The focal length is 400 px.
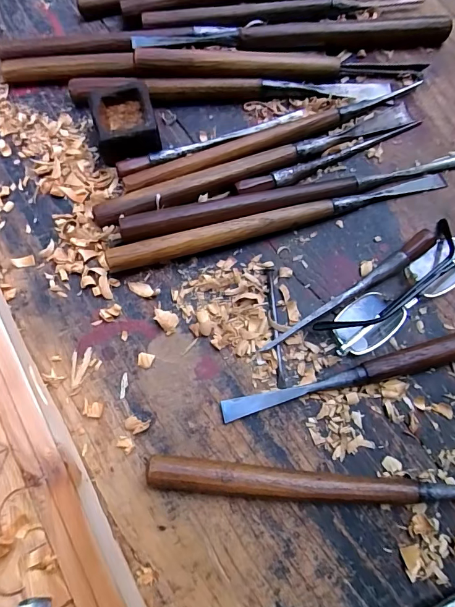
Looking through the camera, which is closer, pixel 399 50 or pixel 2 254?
pixel 2 254

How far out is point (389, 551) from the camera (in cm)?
23.6

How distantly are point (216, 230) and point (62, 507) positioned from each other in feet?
0.62

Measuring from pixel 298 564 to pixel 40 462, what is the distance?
6.27 inches

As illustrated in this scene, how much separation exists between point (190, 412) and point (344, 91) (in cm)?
27.2

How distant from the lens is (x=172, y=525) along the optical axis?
239 millimetres

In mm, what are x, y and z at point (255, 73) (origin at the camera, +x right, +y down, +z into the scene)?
(21, -178, 311)

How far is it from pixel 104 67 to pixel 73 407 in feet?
0.86

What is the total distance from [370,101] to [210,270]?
0.612 ft

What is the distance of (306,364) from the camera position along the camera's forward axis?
0.27m

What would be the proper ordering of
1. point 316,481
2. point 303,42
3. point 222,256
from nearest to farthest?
point 316,481
point 222,256
point 303,42

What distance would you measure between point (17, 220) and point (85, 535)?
218 mm

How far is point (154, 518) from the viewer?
0.24m

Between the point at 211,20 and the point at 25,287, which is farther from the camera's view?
the point at 211,20

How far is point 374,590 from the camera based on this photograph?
0.23m

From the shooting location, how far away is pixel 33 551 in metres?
0.21

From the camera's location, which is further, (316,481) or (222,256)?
(222,256)

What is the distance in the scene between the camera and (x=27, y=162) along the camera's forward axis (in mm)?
309

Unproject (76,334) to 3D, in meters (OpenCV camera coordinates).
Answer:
(-0.102, 0.021, 0.272)

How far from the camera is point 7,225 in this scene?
294 mm

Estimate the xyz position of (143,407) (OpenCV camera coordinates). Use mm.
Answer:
(-54, 67, 258)

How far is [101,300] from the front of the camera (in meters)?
0.28

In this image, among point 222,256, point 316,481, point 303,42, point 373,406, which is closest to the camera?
point 316,481
